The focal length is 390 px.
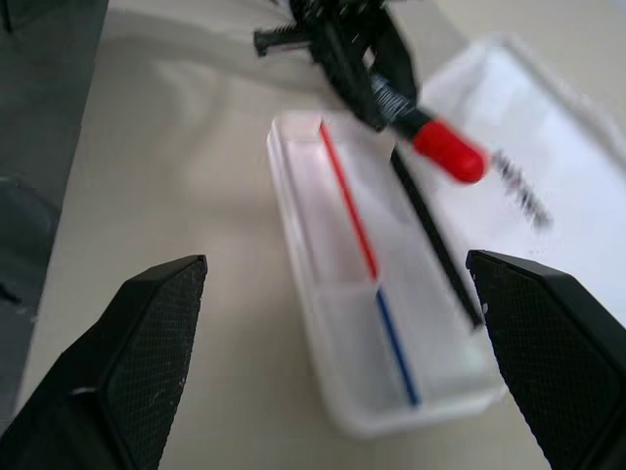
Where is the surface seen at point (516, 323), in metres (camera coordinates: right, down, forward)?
(0.043, 0.018, 0.079)

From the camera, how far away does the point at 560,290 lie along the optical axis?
7.0 centimetres

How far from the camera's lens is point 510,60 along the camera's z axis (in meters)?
0.230

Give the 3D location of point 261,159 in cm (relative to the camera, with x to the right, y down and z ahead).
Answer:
(-3.1, -5.1, 25.9)

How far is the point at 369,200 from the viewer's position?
25.6 cm

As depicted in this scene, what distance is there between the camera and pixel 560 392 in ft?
0.215

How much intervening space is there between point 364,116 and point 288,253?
0.088 meters

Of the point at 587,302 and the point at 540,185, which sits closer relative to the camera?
the point at 587,302

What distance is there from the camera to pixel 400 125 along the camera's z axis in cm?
20.9

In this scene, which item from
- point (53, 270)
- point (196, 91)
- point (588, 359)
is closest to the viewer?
point (588, 359)

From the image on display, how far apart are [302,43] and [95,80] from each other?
0.159 metres

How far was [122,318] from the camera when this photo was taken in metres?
0.064

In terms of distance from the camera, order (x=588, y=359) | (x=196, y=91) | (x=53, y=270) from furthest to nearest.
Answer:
(x=196, y=91), (x=53, y=270), (x=588, y=359)

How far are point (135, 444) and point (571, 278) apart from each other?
8.4 cm

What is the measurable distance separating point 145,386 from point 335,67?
204mm

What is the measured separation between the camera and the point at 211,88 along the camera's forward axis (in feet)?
0.988

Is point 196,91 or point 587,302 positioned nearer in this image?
point 587,302

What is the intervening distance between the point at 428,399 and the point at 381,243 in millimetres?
93

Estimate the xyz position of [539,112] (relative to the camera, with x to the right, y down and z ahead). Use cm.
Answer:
(12.7, -6.8, 21.0)

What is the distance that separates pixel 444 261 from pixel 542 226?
54mm

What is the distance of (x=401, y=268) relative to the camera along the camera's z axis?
224 mm

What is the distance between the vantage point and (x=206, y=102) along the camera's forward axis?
289 mm

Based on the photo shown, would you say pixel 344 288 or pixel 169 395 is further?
pixel 344 288
